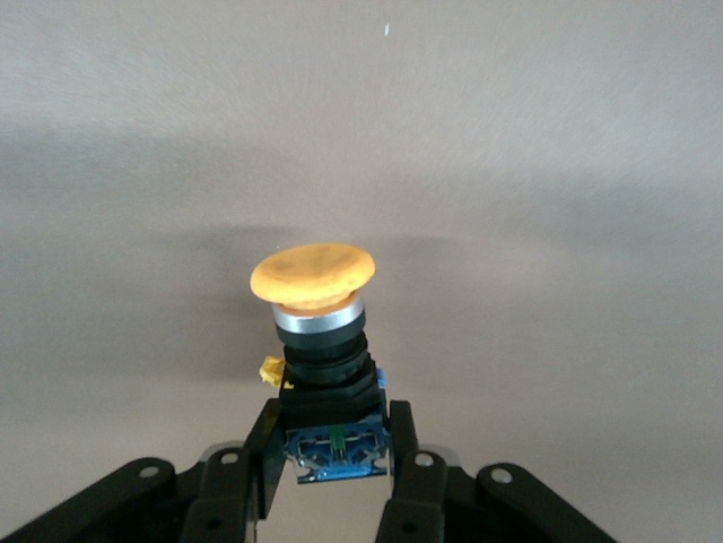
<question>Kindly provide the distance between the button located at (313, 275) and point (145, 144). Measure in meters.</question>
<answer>About 0.125 m apart.</answer>
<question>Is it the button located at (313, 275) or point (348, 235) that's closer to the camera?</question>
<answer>The button located at (313, 275) is nearer.</answer>
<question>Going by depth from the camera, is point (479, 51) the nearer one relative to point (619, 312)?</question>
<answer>yep</answer>
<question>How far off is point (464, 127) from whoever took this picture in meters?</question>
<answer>Roughly 0.204 m.</answer>
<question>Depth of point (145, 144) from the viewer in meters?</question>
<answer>0.197 m or so.</answer>
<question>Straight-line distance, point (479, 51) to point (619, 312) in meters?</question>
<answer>Close to 0.154 m.</answer>
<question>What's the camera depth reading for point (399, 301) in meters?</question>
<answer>I'd estimate 0.225 m.</answer>
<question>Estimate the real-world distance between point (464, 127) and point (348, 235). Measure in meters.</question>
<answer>roughly 0.075 m</answer>
